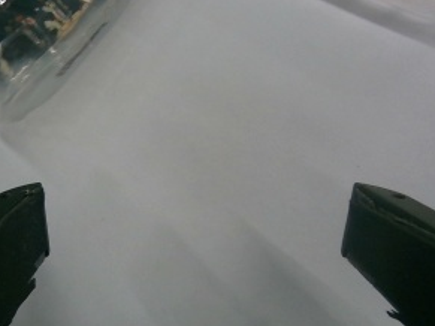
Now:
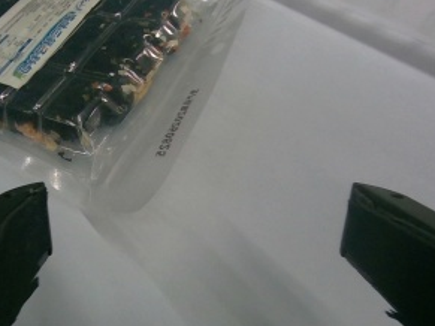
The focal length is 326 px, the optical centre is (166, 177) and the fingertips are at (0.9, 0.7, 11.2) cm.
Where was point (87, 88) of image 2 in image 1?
[10, 21]
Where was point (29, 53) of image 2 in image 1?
out of view
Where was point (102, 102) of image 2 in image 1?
[22, 34]
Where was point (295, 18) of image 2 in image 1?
out of view
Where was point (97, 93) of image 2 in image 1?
[20, 26]
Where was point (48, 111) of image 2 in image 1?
out of view
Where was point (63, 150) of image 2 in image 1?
out of view
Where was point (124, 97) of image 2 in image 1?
[47, 32]
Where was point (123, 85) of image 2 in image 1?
[46, 21]
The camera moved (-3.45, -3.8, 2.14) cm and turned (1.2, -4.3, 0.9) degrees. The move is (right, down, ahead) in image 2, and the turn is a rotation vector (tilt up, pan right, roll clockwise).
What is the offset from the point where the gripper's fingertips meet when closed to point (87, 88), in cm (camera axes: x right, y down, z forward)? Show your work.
Same point in image 1: (10, 21)
Lens distortion: small
Corrected for the turn = (10, 21) rotated by (-1.2, 4.3, -0.9) degrees = (38, 36)
Parallax in y = 36 - 88 = -52 px
Pixels from centre = 36 - 177 = -141 px
Depth = (focal length * move down - pixels from centre * move ahead) / parallax = (326 * (-3.8) - (-141) * 2.14) / (-52) = (-1238.8 - (-301.74)) / (-52) = -937.06 / (-52) = 18.0 cm
Right of the camera = (x - centre x) * depth / focal length = (87 - 166) * 18.0 / 326 = -4.4 cm
Down from the camera = (y - centre y) * depth / focal length = (88 - 177) * 18.0 / 326 = -4.9 cm
Offset = (right, down, depth) - fingertips = (-4.4, -4.9, 18.0) - (0.9, 0.7, 11.2) = (-5.3, -5.6, 6.8) cm
If I closed now, would that point be between the fingertips? no
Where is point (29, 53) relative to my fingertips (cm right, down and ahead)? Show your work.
Same point in image 1: out of view, so can't triangulate
Depth: about 19.8 cm
Right of the camera = (x - centre x) * depth / focal length = (29 - 166) * 19.8 / 326 = -8.3 cm
Down from the camera = (y - centre y) * depth / focal length = (53 - 177) * 19.8 / 326 = -7.5 cm
Offset = (right, down, depth) - fingertips = (-8.3, -7.5, 19.8) - (0.9, 0.7, 11.2) = (-9.2, -8.2, 8.6) cm
If I closed now, would that point be between the fingertips? no
